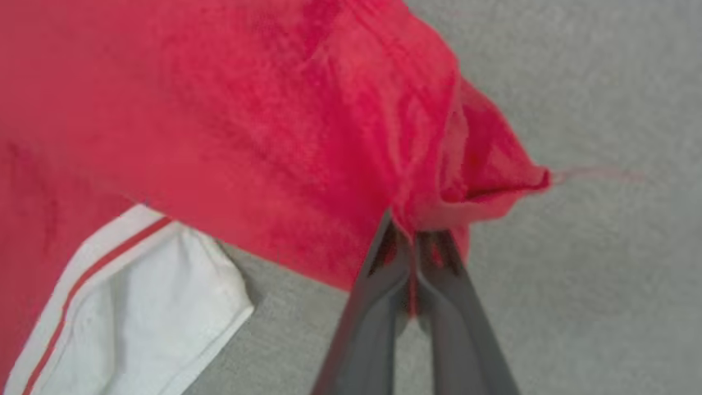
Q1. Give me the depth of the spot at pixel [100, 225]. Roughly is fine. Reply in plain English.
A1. 0.19 metres from the camera.

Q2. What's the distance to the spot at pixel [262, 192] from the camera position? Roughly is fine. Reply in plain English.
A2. The camera is 0.19 metres from the spot at pixel [262, 192].

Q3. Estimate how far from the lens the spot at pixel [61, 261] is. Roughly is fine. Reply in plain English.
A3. 0.20 metres from the camera.

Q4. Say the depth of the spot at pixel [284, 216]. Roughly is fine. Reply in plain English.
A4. Close to 0.19 metres.

